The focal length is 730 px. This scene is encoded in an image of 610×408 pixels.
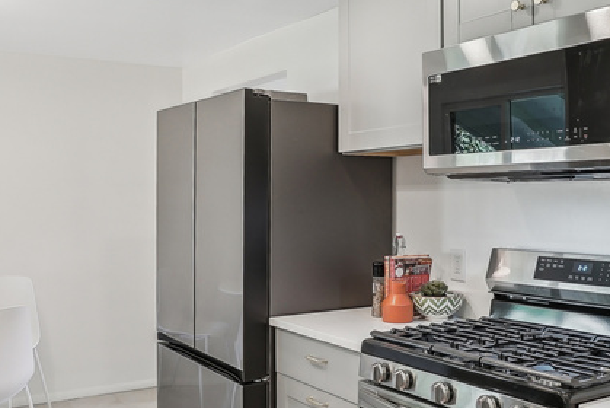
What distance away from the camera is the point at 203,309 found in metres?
3.12

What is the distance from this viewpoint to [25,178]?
15.4ft

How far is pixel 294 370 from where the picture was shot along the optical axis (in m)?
2.76

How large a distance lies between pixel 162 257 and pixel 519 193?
1.72 m

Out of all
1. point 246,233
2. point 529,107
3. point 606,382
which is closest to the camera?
point 606,382

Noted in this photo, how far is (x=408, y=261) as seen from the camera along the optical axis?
2842mm

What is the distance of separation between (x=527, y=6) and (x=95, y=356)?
3.84 m

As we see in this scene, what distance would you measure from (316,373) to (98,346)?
2774 millimetres

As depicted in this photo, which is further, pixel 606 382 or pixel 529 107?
pixel 529 107

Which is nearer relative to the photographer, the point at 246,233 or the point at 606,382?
the point at 606,382

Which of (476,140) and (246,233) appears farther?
(246,233)

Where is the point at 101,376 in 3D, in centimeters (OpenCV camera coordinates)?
(-139, 118, 500)

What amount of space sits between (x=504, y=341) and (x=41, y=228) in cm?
348

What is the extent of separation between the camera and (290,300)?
9.64 feet

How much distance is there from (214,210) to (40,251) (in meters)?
2.21

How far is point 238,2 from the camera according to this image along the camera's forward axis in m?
3.51

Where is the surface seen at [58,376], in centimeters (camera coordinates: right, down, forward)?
(-163, 114, 482)

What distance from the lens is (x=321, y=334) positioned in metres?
2.57

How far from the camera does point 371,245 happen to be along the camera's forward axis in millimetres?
3170

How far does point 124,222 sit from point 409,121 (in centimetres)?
294

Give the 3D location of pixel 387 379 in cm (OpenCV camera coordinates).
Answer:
(24, 51, 215)

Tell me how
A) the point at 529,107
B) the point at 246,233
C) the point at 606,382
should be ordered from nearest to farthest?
the point at 606,382
the point at 529,107
the point at 246,233

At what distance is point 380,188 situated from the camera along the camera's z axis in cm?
320
